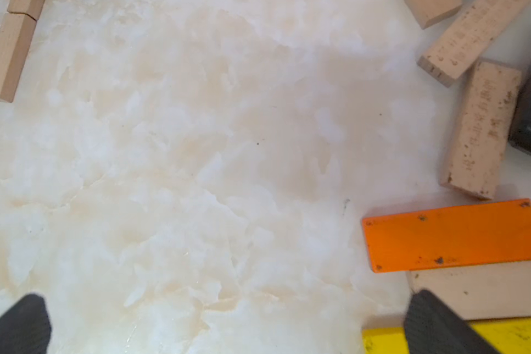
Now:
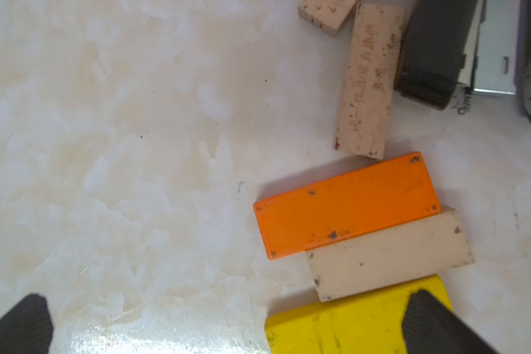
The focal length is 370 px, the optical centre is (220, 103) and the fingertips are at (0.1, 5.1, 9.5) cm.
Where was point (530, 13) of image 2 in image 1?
out of view
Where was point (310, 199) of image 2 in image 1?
[419, 224]
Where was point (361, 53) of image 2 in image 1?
[478, 103]
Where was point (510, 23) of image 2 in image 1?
out of view
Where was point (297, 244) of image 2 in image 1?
[403, 263]
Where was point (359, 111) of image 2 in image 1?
[473, 153]
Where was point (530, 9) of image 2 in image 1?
out of view
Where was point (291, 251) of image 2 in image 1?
[396, 268]
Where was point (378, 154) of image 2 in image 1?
[489, 194]
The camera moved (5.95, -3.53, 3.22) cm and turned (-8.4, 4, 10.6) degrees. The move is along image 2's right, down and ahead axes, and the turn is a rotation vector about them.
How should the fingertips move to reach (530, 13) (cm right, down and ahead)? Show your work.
Same point in image 1: out of view, so can't triangulate
Depth by eye ≈ 17.2 cm
Right of the camera ≈ 14.5 cm
Down from the camera ≈ -3.9 cm
From the fingertips = (right, down, depth) - fingertips = (14.5, -3.9, 17.2) - (0.1, 5.1, 9.5) = (14.4, -9.0, 7.7) cm
Would closing now pinch that exact spot? no
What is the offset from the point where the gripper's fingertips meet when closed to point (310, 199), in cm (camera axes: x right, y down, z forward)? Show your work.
Same point in image 1: (419, 224)
Lens distortion: small
With the camera's turn undone = (419, 224) rotated by (8.4, -4, -10.6) degrees = (395, 130)
Parallax in x = 395 - 310 = 85 px
Pixels from centre = 395 - 220 = 175 px
Depth = (focal length · move right - pixels from centre · move ahead) / parallax = (370 · 5.95 - 175 · 3.22) / 85 = (2201.5 - 563.5) / 85 = 1638 / 85 = 19.3 cm
Right of the camera ≈ 4.7 cm
Down from the camera ≈ 4.7 cm
From the fingertips = (right, down, depth) - fingertips = (4.7, 4.7, 19.3) - (0.1, 5.1, 9.5) = (4.6, -0.4, 9.8) cm
Would closing now pinch that exact spot? no
